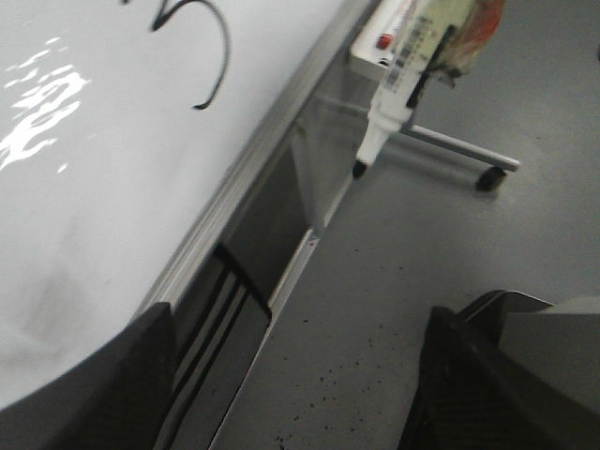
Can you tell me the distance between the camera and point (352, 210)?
1.176m

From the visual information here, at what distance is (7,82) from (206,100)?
10.0 centimetres

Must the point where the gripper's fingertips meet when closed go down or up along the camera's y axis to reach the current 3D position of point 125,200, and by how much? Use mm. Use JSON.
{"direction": "up", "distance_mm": 36}

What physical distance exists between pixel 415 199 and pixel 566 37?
66.9cm

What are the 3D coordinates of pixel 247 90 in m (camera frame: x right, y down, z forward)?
(-0.034, -0.074, 0.295)

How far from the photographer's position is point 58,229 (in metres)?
0.229

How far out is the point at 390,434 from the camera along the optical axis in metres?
0.960

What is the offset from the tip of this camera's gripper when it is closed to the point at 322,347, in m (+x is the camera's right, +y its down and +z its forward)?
(0.051, 0.285, 0.929)

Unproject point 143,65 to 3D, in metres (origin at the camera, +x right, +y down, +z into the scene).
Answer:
(-0.085, -0.076, 0.252)

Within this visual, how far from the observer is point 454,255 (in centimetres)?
110.5

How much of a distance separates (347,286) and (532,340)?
44.2 centimetres

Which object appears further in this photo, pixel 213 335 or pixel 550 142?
pixel 550 142

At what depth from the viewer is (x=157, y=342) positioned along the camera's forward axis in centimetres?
9.8

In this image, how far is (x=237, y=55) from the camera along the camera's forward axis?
0.945 ft

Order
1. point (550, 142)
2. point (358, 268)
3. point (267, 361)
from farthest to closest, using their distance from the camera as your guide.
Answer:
point (550, 142) > point (358, 268) > point (267, 361)

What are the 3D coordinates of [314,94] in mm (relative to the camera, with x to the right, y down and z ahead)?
(10, -80, 330)

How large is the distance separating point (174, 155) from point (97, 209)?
5.2cm

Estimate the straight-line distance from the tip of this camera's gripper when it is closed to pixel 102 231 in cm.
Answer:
16.4

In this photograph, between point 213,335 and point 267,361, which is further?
point 267,361

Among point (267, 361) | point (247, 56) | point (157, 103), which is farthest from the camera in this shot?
point (267, 361)

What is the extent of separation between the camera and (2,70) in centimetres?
21.2

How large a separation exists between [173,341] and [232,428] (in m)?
0.988

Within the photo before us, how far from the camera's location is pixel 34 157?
22.1 centimetres

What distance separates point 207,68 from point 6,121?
0.110 meters

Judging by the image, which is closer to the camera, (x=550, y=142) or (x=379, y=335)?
(x=379, y=335)

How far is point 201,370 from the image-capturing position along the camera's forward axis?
17.66 inches

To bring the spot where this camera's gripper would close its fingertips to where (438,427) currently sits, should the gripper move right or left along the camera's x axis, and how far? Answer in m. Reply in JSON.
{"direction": "right", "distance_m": 0.031}
